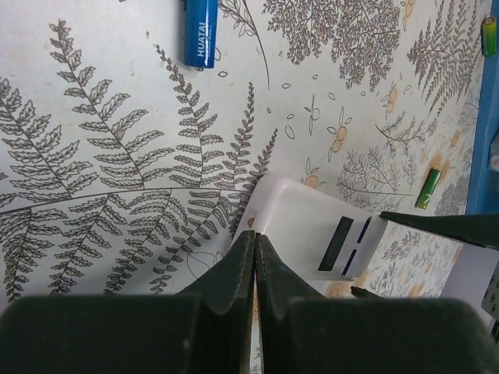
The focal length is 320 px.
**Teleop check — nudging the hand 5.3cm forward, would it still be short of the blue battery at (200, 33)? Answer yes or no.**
No

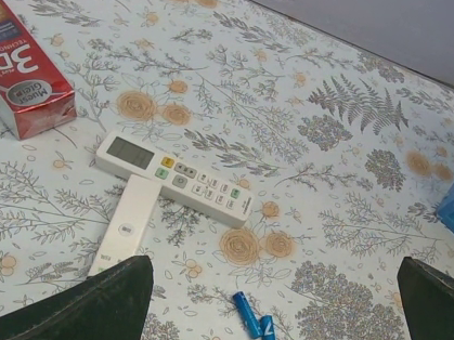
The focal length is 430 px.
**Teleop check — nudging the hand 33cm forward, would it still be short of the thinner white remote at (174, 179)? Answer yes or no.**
No

